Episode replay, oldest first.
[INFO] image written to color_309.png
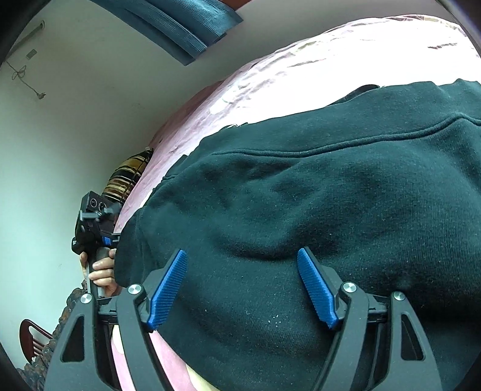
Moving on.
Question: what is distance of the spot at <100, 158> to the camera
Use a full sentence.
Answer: The estimated depth of the spot at <100, 158> from the camera is 803 mm.

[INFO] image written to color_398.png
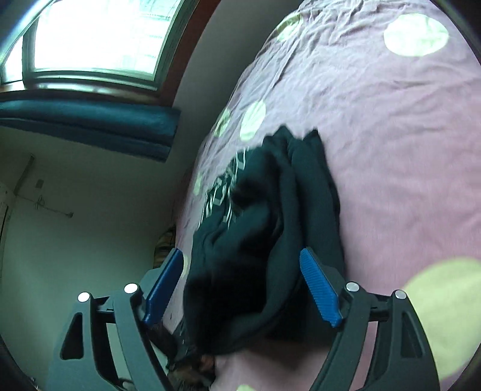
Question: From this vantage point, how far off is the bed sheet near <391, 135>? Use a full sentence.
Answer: The image puts the bed sheet near <391, 135> at a depth of 109 mm.

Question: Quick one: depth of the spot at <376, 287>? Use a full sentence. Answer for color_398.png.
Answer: Relative to the camera, the spot at <376, 287> sits at a depth of 97 mm.

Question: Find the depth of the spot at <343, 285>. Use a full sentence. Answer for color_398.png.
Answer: The camera sees the spot at <343, 285> at a depth of 71 mm.

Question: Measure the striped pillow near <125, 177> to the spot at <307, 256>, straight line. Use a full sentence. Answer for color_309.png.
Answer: Measured in 3D, the distance from the striped pillow near <125, 177> to the spot at <307, 256> is 722 mm.

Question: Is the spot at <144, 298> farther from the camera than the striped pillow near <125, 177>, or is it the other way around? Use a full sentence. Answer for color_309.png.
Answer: Between the striped pillow near <125, 177> and the spot at <144, 298>, the one that lies farther from the camera is the striped pillow near <125, 177>.

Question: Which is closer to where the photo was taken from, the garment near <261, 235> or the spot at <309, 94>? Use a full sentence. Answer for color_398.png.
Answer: Of the two, the garment near <261, 235> and the spot at <309, 94>, the one nearest the camera is the garment near <261, 235>.

